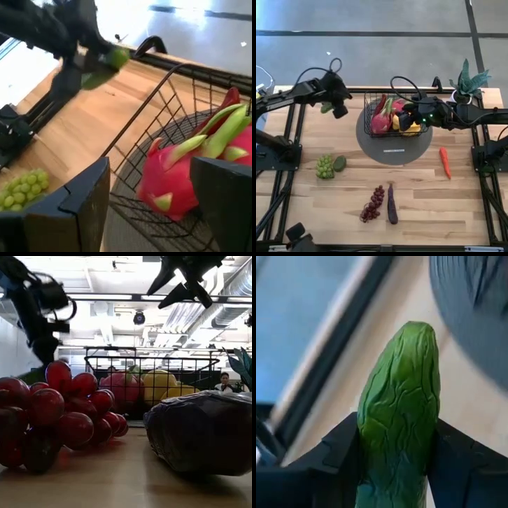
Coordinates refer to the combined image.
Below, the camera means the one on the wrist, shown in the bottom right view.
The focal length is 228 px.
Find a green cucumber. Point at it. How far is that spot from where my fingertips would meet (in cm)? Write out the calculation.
Where the fingertips would meet: at (394, 423), depth ≈ 11.0 cm
Green cucumber: at (401, 410), depth ≈ 7.7 cm
Ahead = object depth - fingertip depth = 7.7 - 11.0 = -3.3 cm
Right of the fingertips ≈ -0.1 cm
Down from the fingertips ≈ -1.0 cm
Straight-line distance = sqrt(ahead^2 + right^2 + down^2) = sqrt((-3.3)^2 + (-0.1)^2 + (-1.0)^2) = 3.4 cm
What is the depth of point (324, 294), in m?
1.312
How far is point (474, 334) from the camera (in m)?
0.216
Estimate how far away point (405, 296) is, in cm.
24.2
